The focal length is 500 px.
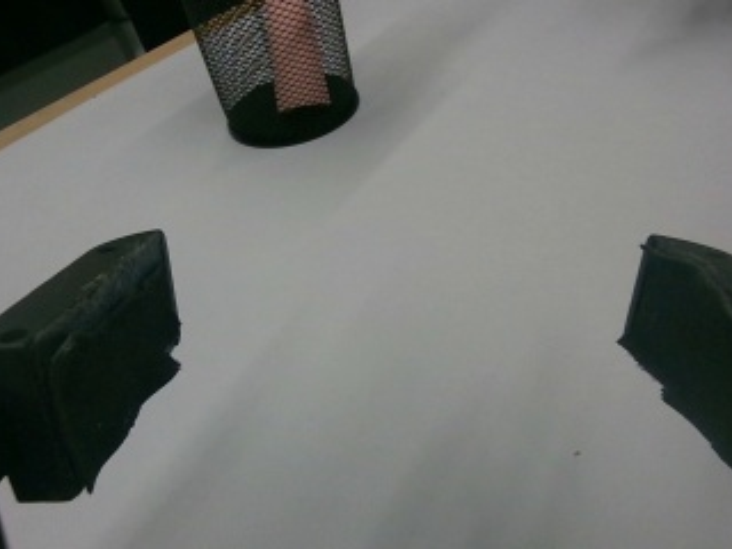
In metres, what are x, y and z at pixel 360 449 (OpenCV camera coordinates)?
(-0.002, 0.052, 0.147)

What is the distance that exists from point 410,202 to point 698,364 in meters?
0.168

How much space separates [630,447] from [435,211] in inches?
4.83

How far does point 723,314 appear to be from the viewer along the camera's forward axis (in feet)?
0.216

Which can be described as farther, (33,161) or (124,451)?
(33,161)

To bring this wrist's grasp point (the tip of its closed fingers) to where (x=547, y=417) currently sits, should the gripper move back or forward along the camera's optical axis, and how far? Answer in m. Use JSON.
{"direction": "forward", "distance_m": 0.033}

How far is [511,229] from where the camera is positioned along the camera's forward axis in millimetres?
205

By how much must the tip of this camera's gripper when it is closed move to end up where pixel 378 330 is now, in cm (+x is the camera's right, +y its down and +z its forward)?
(-0.5, 1.8, 6.8)

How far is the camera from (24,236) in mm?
264

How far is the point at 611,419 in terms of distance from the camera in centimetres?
14.1

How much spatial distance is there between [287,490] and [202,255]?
0.403 feet

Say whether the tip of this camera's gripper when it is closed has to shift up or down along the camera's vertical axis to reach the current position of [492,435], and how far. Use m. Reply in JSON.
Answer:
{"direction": "down", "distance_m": 0.045}

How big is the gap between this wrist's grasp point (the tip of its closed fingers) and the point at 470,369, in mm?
62

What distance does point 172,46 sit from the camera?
0.503 meters

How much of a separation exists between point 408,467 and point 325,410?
33mm

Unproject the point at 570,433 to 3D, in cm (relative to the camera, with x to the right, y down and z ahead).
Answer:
(5.8, 4.5, 14.0)

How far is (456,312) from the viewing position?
179 millimetres

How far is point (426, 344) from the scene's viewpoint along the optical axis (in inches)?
6.74

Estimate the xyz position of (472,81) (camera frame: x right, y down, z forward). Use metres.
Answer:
(0.066, -0.120, 0.307)

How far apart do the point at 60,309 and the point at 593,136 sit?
247 millimetres

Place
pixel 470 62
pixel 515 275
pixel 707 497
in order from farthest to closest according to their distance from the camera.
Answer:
pixel 470 62 > pixel 515 275 > pixel 707 497

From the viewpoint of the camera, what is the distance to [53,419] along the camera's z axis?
6.5 centimetres

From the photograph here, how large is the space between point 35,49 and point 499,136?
5.742 feet

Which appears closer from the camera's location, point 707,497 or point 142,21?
point 707,497

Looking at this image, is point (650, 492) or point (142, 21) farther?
point (142, 21)

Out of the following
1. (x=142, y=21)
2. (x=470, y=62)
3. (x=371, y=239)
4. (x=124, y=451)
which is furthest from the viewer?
(x=142, y=21)

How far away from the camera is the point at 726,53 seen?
0.932 ft
